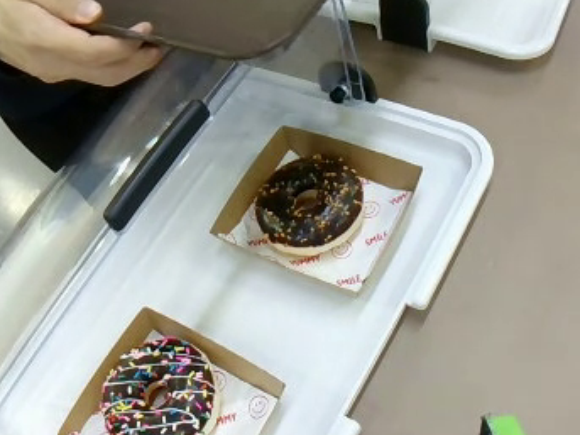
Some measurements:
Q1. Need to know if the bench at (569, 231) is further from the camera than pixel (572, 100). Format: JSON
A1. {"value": false}

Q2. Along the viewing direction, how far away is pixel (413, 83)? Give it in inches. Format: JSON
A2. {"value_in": 23.9}

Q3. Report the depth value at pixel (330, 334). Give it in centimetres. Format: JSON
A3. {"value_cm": 46.8}

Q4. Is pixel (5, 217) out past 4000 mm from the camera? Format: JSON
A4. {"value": false}

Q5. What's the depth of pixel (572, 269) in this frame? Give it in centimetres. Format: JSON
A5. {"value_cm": 46.6}

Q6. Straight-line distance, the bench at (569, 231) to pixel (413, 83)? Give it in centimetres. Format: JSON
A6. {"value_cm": 22.1}

